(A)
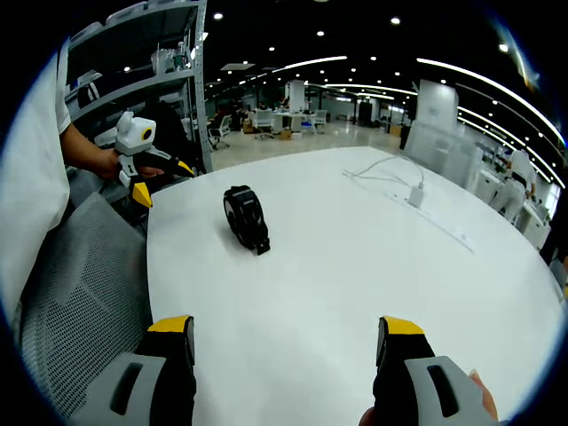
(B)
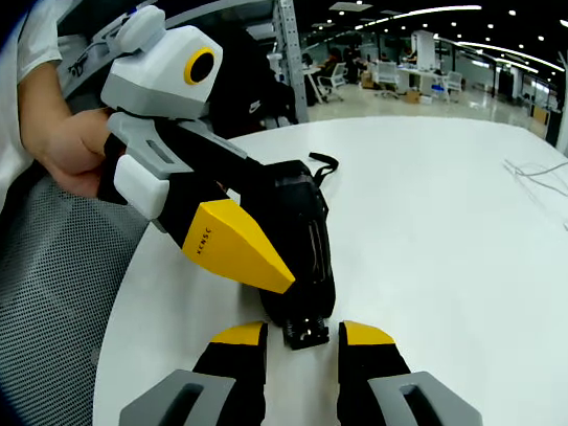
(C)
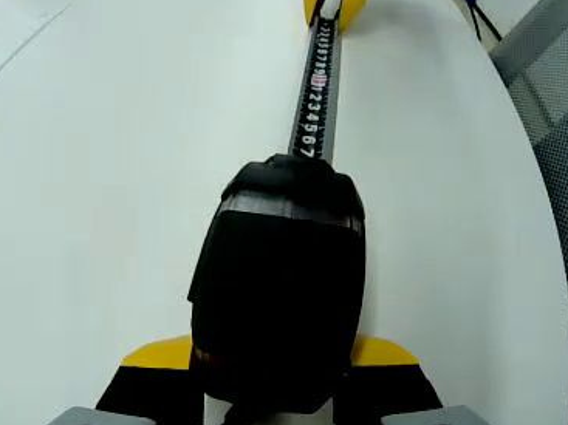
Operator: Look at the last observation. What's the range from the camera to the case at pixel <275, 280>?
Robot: It's about 7.2 cm away.
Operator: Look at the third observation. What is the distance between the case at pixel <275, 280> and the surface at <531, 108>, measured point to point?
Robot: That's roughly 34.0 cm.
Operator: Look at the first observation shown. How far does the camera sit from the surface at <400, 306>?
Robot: I'd say 19.4 cm.
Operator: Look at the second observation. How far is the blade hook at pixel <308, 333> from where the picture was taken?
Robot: That's 12.0 cm.
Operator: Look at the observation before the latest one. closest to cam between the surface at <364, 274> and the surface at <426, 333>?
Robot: The closer one is the surface at <426, 333>.
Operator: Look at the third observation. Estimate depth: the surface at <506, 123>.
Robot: 23.1 cm, roughly.
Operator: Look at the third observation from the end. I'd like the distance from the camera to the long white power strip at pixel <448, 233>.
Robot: The depth is 30.1 cm.
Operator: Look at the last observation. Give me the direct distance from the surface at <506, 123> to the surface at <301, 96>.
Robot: That's roughly 18.4 cm.
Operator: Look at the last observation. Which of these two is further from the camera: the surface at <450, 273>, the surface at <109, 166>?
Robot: The surface at <109, 166> sits farther back.
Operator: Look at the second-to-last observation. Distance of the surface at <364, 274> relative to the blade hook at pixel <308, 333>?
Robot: approx 6.9 cm
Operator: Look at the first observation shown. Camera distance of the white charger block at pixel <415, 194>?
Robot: Looks like 39.7 cm.
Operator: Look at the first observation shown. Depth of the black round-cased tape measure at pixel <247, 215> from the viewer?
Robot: That's 27.8 cm.
